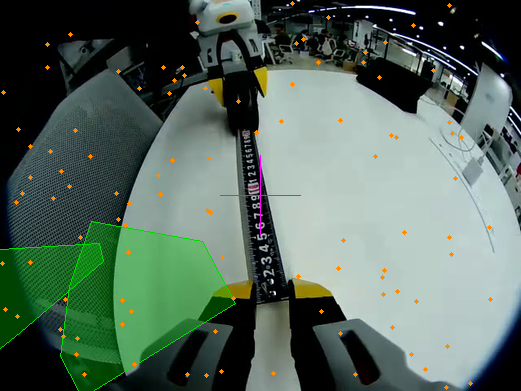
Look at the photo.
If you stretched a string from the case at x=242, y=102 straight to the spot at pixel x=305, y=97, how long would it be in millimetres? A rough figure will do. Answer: Approximately 189 millimetres.
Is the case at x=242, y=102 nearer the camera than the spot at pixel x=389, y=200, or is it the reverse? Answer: The spot at pixel x=389, y=200 is the nearer one.
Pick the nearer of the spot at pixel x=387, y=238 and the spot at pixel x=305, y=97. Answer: It looks like the spot at pixel x=387, y=238 is nearer.
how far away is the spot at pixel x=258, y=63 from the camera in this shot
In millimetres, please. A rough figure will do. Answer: Approximately 198 millimetres.
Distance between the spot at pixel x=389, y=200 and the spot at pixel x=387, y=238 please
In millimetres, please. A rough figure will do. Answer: I'd say 48 millimetres.
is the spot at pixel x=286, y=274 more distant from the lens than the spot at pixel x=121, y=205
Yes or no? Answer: no
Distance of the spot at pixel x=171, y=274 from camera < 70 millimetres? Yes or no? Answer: no
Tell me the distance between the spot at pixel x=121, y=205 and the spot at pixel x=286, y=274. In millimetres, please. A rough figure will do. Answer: Somewhere around 253 millimetres.
